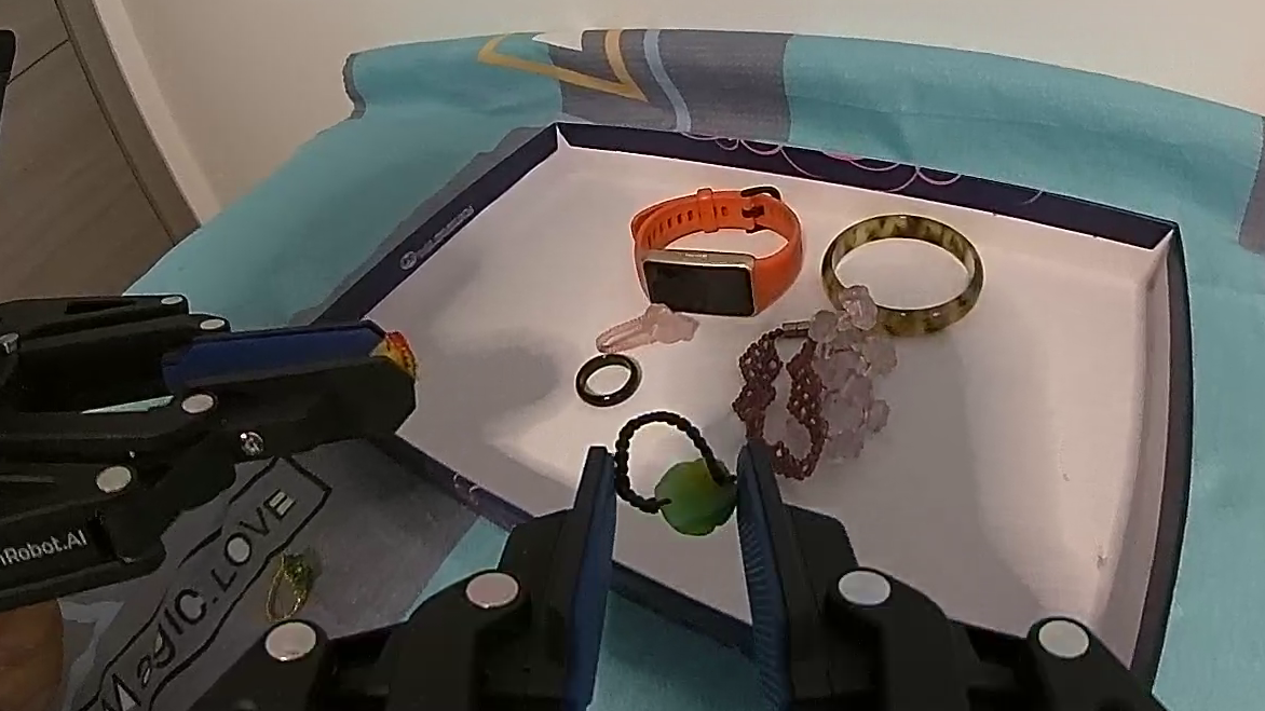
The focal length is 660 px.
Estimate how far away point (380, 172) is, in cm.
42.1
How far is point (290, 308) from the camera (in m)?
0.313
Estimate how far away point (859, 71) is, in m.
0.316
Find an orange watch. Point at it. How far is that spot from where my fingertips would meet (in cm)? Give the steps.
Where the fingertips would meet: pixel (677, 484), depth: about 12.9 cm
Orange watch: pixel (689, 279), depth: about 23.9 cm
Forward = object depth - fingertip depth = 23.9 - 12.9 = 11.0 cm
Right of the fingertips: about 0.5 cm
Down from the fingertips: about -4.5 cm
Distance = sqrt(forward^2 + right^2 + down^2) = sqrt(11.0^2 + 0.5^2 + (-4.5)^2) = 11.9 cm
